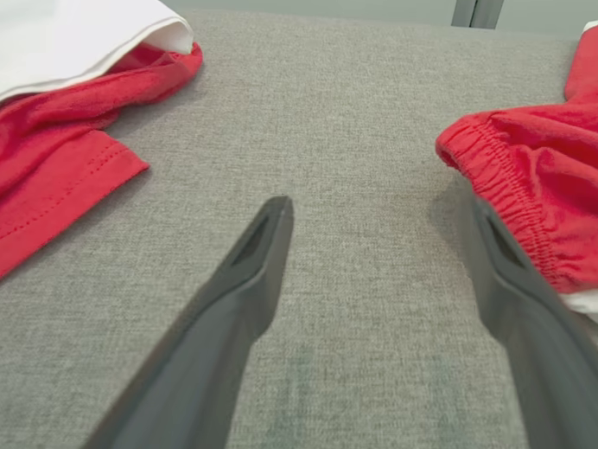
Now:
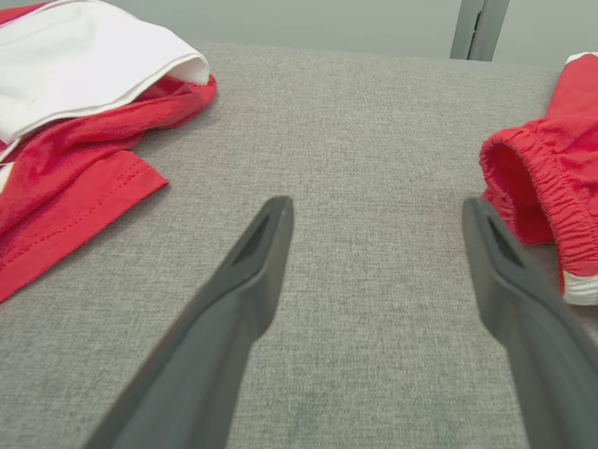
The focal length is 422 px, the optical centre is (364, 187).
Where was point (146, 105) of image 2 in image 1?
[120, 78]
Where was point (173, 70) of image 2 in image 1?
[150, 36]
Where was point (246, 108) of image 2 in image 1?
[236, 81]
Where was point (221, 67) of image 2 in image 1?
[207, 35]
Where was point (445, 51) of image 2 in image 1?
[446, 19]
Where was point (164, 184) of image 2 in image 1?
[144, 169]
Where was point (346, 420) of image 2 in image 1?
[361, 448]
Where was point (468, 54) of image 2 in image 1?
[471, 23]
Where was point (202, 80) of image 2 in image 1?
[185, 49]
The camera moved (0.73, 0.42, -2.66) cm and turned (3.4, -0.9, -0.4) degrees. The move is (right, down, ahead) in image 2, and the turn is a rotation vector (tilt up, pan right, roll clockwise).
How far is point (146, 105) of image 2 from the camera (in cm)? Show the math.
Match in image 1: (120, 78)
Lens distortion: small
Without the rotation = (120, 78) rotated by (-3.4, 0.9, 0.4) degrees = (133, 104)
Shift in x = 133 - 146 = -13 px
Pixels from centre = 133 - 364 = -231 px
Depth = (focal length * move right - pixels from centre * move ahead) / shift = (422 * 0.73 - (-231) * (-2.66)) / (-13) = (308.06 - 614.46) / (-13) = -306.4 / (-13) = 23.6 cm
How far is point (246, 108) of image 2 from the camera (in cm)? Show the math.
Match in image 1: (236, 81)
Lens distortion: small
Without the rotation = (236, 81) rotated by (-3.4, 0.9, 0.4) degrees = (245, 107)
Shift in x = 245 - 246 = -1 px, too small to triangulate
Estimated depth ≈ 29.5 cm
